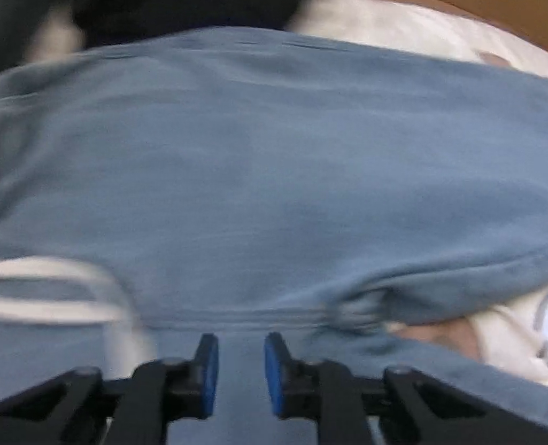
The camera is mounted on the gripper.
Checking: how far is the surface at (319, 199) from the surface at (274, 138)? Spell it out. Answer: fifty-four millimetres
What depth would a depth sensor at the camera report for the surface at (319, 199)? Spell it out. Answer: two hundred forty-one millimetres
How far from the camera would you say the surface at (355, 169) is? Spell it out. Answer: two hundred sixty millimetres
Report the depth value at the surface at (274, 138). Spell it out. Answer: two hundred sixty-three millimetres
